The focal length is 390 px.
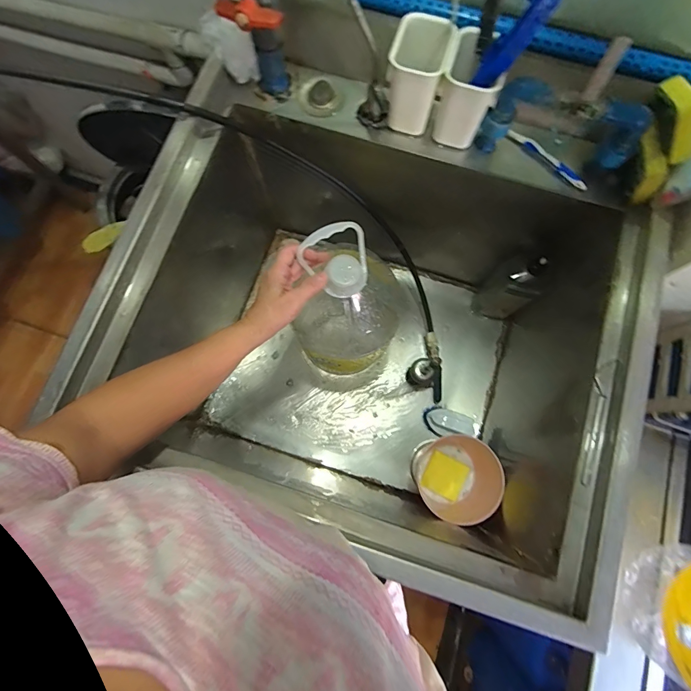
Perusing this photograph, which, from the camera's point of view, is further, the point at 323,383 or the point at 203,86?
the point at 323,383

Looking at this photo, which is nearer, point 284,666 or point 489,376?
point 284,666

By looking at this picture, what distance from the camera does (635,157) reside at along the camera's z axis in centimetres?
51.0

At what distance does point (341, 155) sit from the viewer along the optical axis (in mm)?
676

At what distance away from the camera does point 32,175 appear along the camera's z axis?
1399 millimetres

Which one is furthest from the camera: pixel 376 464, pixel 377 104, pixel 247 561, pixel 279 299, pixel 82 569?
pixel 376 464

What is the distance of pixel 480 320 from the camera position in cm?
95.2

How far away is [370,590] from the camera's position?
0.289 m

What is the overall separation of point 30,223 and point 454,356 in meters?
1.742

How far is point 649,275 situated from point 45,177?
1.865m

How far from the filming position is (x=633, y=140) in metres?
0.504

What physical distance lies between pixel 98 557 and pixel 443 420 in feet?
2.301

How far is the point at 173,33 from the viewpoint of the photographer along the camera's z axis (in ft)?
2.402

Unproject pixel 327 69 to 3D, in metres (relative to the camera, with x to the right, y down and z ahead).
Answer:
(-0.031, -0.471, 0.658)

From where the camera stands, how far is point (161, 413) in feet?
1.378

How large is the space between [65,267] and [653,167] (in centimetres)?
192.2

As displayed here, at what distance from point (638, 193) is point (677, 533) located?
1.887 ft

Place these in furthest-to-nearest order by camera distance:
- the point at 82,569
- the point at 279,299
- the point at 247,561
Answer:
the point at 279,299, the point at 247,561, the point at 82,569

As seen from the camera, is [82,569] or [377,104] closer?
[82,569]

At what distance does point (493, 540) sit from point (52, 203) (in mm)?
1942

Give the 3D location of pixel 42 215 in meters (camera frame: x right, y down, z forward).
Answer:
(-1.234, -0.529, 1.573)

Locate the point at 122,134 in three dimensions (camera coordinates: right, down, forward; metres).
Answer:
(-0.438, -0.414, 0.760)

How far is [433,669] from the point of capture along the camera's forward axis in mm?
336
